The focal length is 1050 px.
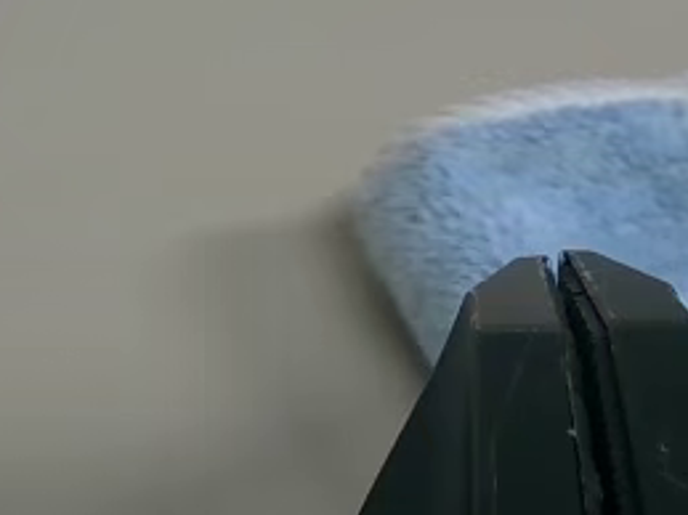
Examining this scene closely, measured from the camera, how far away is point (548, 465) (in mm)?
66

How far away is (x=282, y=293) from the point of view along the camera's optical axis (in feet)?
0.69

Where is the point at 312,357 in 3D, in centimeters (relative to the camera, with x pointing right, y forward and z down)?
(-0.5, 19.9, 1.8)

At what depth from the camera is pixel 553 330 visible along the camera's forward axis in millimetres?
78

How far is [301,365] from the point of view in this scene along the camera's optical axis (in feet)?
0.65

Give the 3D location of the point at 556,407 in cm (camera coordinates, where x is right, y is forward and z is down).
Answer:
(1.4, 7.0, 1.0)

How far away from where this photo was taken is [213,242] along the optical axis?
22.1cm

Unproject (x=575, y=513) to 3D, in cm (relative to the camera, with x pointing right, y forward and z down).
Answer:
(1.4, 6.3, 1.6)

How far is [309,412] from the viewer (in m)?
0.19

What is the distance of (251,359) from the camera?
0.20m

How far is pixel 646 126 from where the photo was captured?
8.74 inches

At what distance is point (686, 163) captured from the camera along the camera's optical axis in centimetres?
21.9
